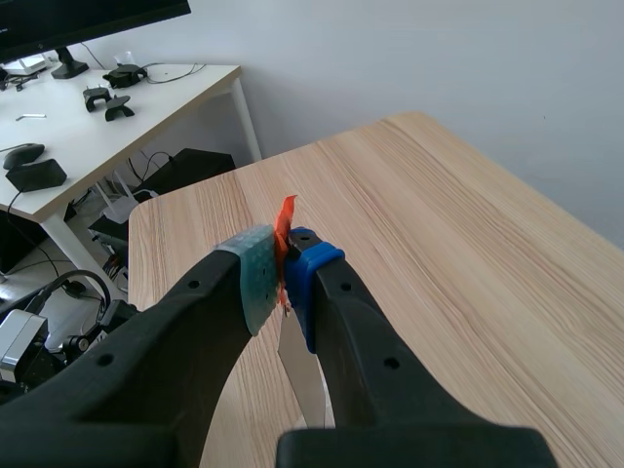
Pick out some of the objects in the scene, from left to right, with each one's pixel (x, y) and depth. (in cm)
black computer mouse: [27, 153]; 87.4 cm
black plastic part: [69, 68]; 131.4 cm
black plastic part: [91, 97]; 105.5 cm
black plastic part: [115, 107]; 98.6 cm
black plastic part: [125, 75]; 113.0 cm

